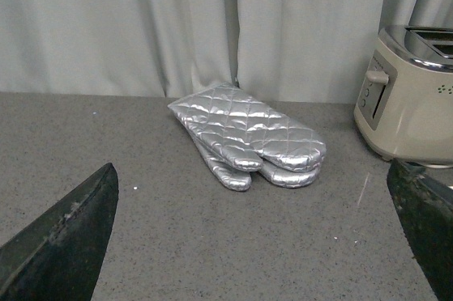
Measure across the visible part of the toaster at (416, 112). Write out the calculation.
Physical span ~ 22.1 cm
Edge pixels: (416, 27), (416, 161)
Apparent span = 161 - 27 = 134 px
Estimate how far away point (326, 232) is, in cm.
41.6
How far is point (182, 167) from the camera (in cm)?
51.5
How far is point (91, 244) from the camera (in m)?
0.081
